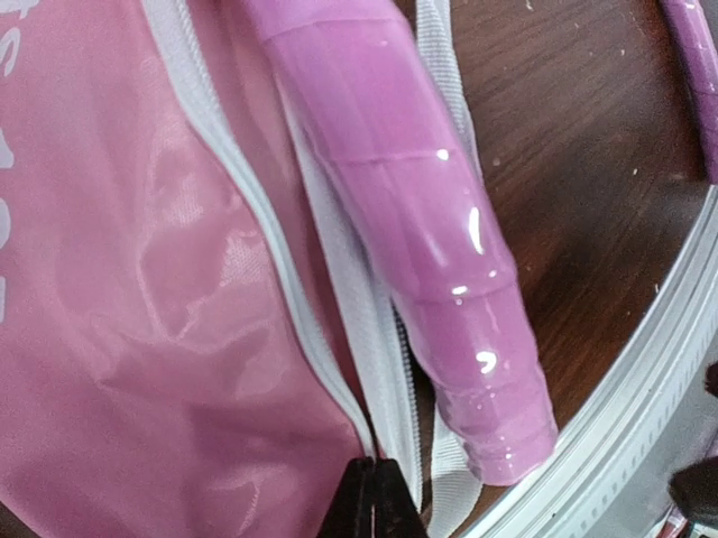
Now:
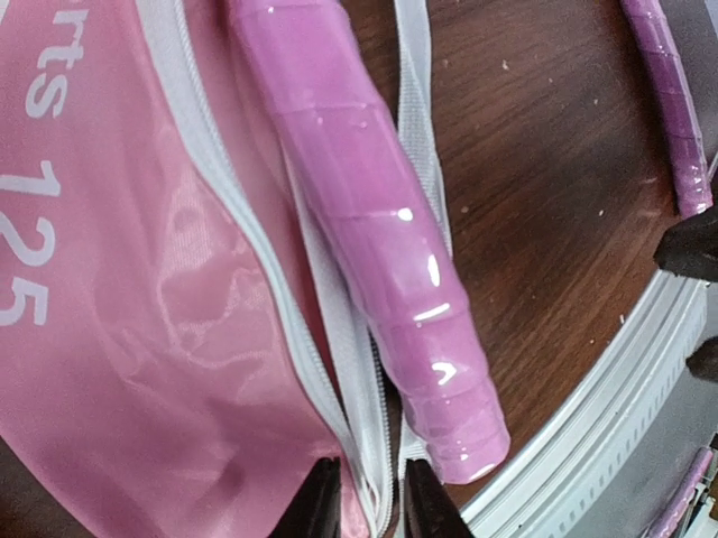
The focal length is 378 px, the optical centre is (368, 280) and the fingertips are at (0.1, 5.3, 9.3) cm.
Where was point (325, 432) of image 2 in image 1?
[340, 428]
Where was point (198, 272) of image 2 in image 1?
[185, 237]
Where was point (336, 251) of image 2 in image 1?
[349, 208]
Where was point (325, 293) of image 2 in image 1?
[339, 265]
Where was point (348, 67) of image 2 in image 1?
out of view
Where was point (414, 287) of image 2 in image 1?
[452, 251]
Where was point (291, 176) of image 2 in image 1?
[292, 128]
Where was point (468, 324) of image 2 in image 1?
[516, 298]
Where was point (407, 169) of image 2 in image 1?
[438, 101]
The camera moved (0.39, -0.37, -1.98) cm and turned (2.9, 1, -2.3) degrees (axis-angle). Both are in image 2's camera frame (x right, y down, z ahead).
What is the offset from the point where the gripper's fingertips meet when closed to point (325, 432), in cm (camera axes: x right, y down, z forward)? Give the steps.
Match in image 1: (340, 428)
Lens distortion: too large to triangulate
Depth ≈ 10.6 cm
Right of the camera ≈ -1.3 cm
Down from the camera ≈ 4.5 cm
Offset = (right, down, depth) − fingertips = (-1.3, 4.5, 10.6) − (0.1, 5.3, 9.3) = (-1.4, -0.8, 1.3) cm
Would closing now pinch that exact spot? maybe
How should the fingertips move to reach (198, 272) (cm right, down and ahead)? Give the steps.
Match in image 1: (185, 237)
Lens distortion: large, but it mostly cancels out here
With the camera's turn undone = (185, 237) rotated by (-2.9, -1, 2.3) degrees = (179, 249)
Parallax in y = 249 − 272 = -23 px
Pixels from centre = 249 − 280 = -31 px
Depth = (focal length × move down − pixels from centre × move ahead) / parallax = (378 × (-0.37) − (-31) × (-1.98)) / (-23) = (-139.86 − 61.38) / (-23) = -201.24 / (-23) = 8.7 cm
Right of the camera ≈ -4.2 cm
Down from the camera ≈ -0.2 cm
Offset = (right, down, depth) − fingertips = (-4.2, -0.2, 8.7) − (0.1, 5.3, 9.3) = (-4.3, -5.5, -0.6) cm
Would closing now pinch that exact spot? no
